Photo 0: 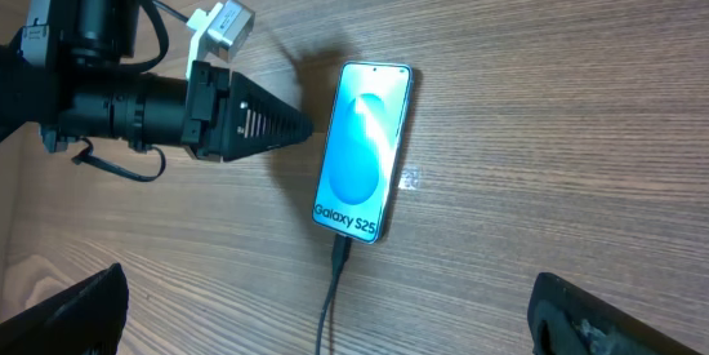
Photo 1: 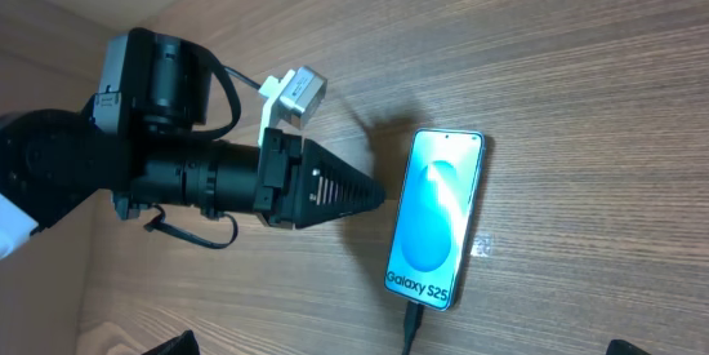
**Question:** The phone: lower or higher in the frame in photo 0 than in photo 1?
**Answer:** higher

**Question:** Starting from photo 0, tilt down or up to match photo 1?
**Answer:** up

